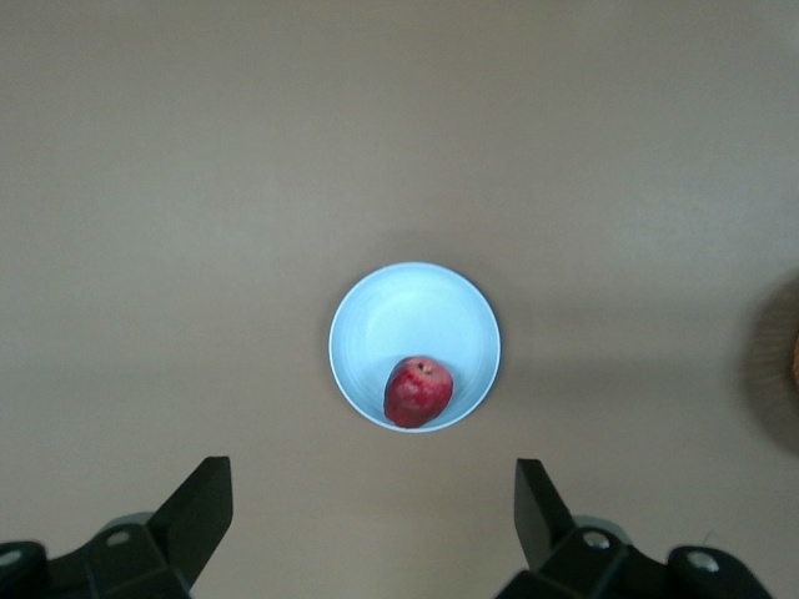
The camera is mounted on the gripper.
Please report the distance between the lens and the light blue plate.
Its depth is about 578 mm.

Give me the width of the apple at 420,383, please.
About 70 mm, judging by the image.

Let me know the depth of the apple at 420,383.
Somewhere near 533 mm.

